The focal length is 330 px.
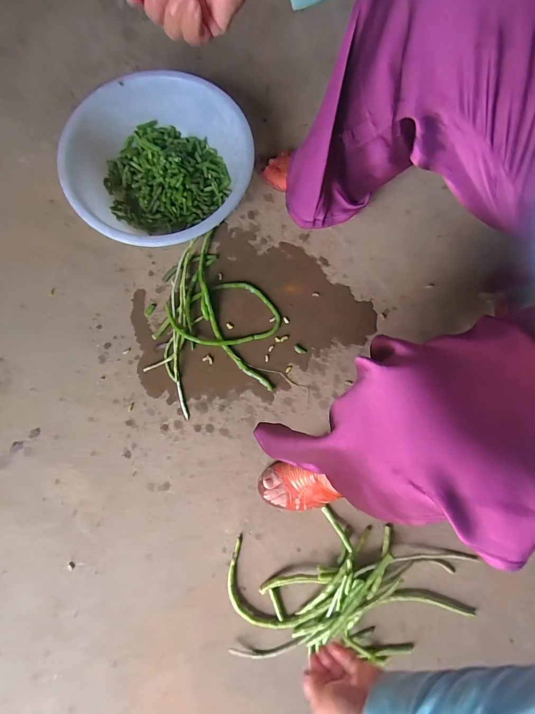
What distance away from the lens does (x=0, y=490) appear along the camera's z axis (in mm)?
600

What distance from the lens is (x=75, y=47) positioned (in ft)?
2.397

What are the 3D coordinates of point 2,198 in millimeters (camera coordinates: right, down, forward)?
(-553, -332, 698)

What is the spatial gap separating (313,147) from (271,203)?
10.40 inches

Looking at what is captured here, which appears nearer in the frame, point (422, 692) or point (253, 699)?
point (422, 692)

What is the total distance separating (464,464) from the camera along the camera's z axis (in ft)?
0.573

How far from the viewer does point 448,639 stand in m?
0.554

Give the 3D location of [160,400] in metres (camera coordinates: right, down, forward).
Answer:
(-0.200, 0.082, 0.625)

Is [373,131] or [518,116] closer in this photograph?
[518,116]

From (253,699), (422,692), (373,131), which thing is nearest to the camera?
(422,692)

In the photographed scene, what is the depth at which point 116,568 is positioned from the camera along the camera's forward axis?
577mm

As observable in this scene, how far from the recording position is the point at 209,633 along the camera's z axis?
0.558 metres

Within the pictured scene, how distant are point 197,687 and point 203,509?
0.887 ft

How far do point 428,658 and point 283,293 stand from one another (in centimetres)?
67.5

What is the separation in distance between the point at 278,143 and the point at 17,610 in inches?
39.80

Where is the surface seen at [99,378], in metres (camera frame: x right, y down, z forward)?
(-0.318, 0.042, 0.633)

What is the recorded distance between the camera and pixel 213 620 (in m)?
0.561

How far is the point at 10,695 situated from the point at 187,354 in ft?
2.054

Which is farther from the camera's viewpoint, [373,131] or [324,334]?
[324,334]

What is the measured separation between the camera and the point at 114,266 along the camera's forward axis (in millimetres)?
678

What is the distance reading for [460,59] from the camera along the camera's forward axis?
286 millimetres

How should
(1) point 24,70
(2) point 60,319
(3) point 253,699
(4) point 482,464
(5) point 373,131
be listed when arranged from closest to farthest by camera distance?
(4) point 482,464, (5) point 373,131, (3) point 253,699, (2) point 60,319, (1) point 24,70

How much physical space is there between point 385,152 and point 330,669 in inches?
25.02
